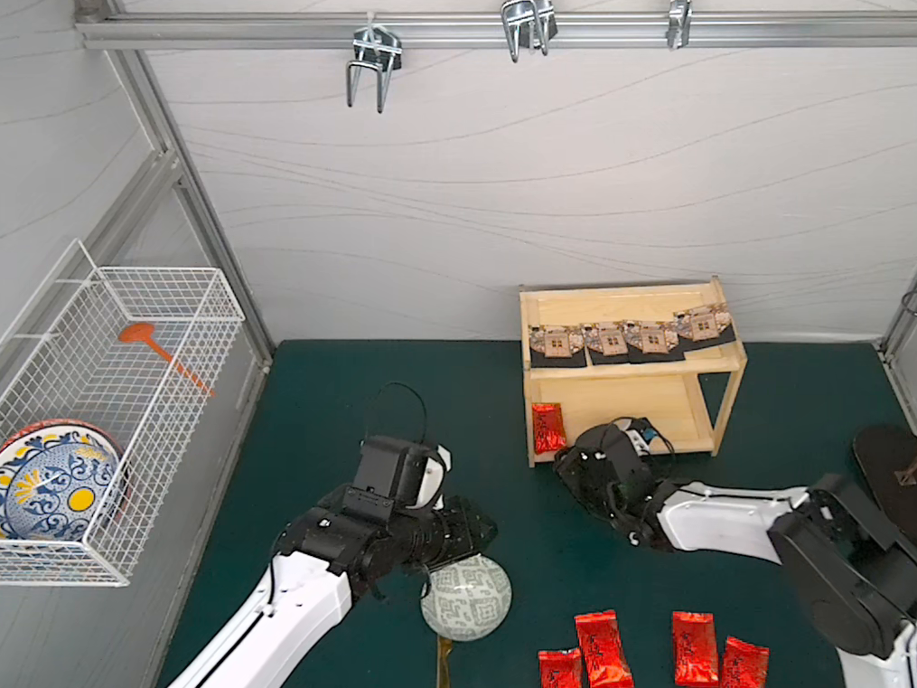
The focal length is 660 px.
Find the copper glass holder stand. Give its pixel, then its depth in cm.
(910, 478), 102.5 cm
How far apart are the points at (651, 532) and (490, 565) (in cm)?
26.4
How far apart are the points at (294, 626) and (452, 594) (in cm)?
42.7
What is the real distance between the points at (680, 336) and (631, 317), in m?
0.078
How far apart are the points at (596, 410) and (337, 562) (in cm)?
63.2
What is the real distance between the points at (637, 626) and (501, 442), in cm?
33.5
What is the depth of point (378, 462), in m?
0.621
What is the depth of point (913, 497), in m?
1.015
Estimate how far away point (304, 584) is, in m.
0.524
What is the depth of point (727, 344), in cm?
92.6
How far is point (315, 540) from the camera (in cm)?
56.2
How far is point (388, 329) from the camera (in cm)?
125.0
